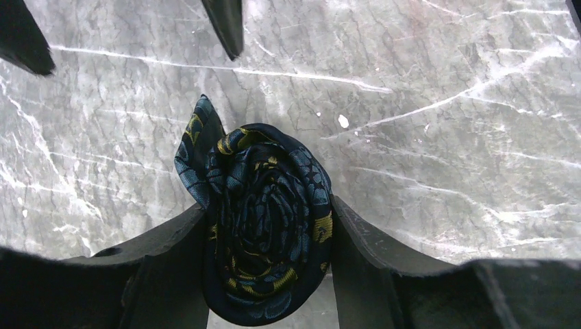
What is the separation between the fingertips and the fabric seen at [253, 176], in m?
My estimate: 0.026 m.

